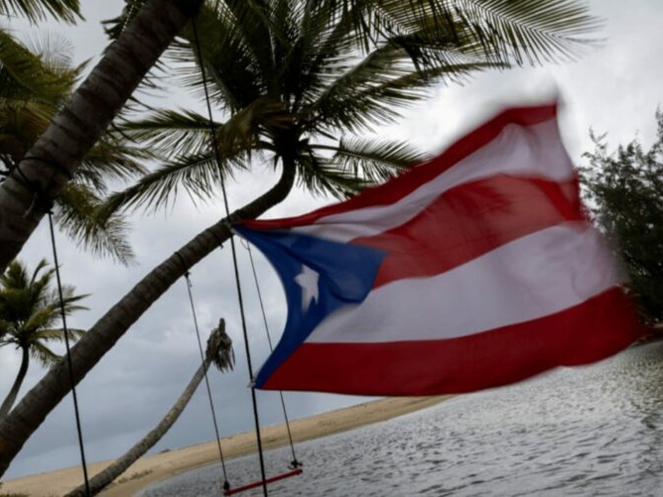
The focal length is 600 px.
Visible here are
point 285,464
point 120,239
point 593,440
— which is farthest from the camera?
point 285,464

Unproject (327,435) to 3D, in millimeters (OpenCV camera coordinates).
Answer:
(-220, 9273, 29468)

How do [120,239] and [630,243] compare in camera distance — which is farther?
[630,243]

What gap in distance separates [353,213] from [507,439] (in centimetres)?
1062

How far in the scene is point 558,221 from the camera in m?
3.32

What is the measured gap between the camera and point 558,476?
8.04 meters

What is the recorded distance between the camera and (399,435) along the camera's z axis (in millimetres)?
19718

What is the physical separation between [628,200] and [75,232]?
35750mm

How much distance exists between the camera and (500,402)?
2287 centimetres

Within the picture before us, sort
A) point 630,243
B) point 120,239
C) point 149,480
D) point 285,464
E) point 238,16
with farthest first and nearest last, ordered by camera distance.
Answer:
point 630,243, point 149,480, point 285,464, point 120,239, point 238,16

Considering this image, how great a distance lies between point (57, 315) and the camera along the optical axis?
738 inches

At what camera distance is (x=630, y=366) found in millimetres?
23077

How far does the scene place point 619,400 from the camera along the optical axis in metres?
13.9

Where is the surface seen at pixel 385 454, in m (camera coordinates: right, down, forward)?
(1.38, 5.28, 15.26)

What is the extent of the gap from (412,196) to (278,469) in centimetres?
1583

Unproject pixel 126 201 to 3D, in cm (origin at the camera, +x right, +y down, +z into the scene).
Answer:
(-269, -61, 782)

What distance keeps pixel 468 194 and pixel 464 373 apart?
102cm

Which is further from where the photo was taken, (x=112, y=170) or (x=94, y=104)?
(x=112, y=170)

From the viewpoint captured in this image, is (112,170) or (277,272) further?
(112,170)

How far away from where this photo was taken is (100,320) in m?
4.06

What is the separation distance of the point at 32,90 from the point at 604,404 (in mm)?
13271

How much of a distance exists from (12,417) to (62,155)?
1645 mm

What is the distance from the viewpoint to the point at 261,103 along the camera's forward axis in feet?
20.6
